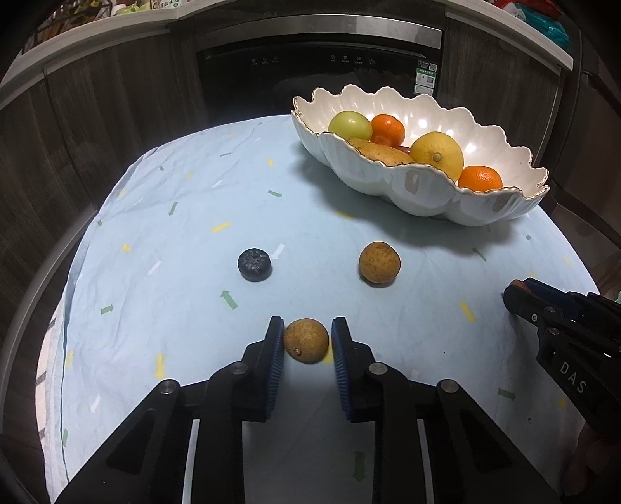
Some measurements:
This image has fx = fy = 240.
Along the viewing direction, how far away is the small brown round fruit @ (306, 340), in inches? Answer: 4.2 inches
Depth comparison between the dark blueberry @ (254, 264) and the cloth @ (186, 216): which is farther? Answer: the cloth
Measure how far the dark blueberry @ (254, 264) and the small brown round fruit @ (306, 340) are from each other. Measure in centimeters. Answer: 6.0 centimeters
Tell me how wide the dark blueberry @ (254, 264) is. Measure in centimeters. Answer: 2.0 centimeters
